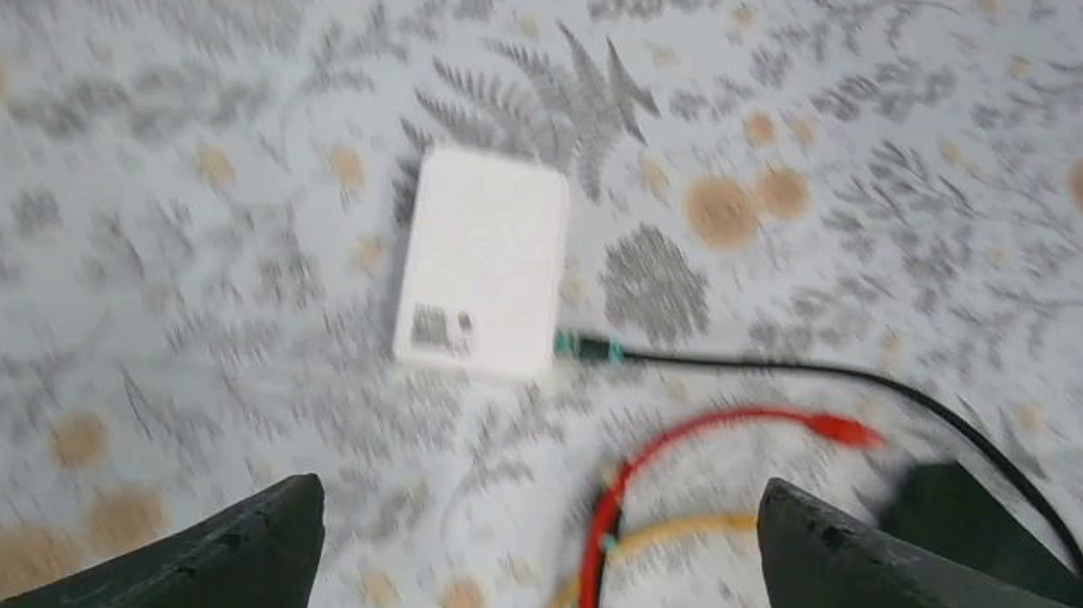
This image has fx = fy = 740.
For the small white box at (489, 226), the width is 7.0cm.
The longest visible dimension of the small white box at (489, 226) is 10.2cm.
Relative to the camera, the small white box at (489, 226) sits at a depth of 33.4cm.
